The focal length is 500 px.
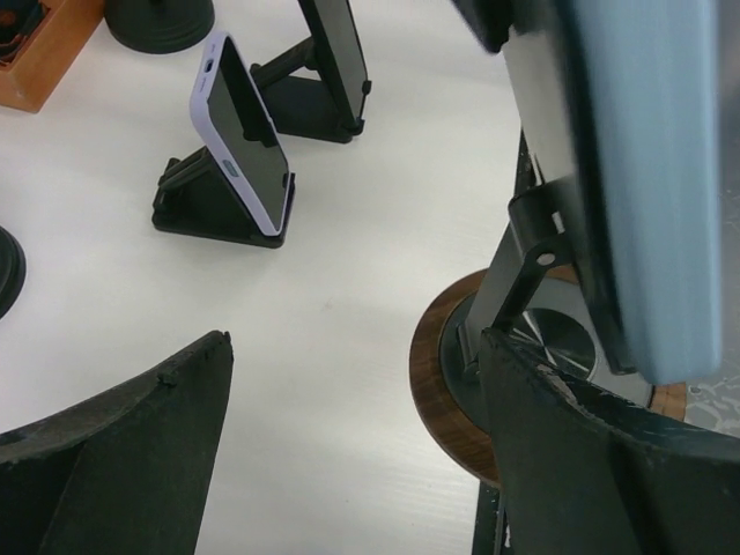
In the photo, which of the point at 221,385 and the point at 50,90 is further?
the point at 50,90

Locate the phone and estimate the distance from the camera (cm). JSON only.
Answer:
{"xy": [649, 175], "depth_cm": 6.4}

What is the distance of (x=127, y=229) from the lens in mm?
422

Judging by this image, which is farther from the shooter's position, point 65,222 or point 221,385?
point 65,222

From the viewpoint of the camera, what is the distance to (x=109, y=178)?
1.450 ft

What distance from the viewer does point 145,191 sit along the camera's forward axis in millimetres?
440

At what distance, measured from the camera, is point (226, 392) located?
0.461ft

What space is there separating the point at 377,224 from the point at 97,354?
9.86 inches

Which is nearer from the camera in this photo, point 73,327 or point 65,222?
point 73,327

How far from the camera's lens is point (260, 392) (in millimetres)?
375

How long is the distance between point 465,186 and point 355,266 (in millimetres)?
138

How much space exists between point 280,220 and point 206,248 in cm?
6.9

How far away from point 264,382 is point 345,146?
23.9 centimetres

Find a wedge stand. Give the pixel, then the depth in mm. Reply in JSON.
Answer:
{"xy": [207, 206], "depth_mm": 430}

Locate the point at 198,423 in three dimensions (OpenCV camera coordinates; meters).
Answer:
(-0.040, 0.034, 0.115)

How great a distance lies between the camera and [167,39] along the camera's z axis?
0.505 meters

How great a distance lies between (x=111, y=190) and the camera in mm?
437

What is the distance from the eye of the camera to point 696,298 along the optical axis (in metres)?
0.076

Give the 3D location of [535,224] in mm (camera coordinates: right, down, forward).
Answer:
(41, -13, 123)
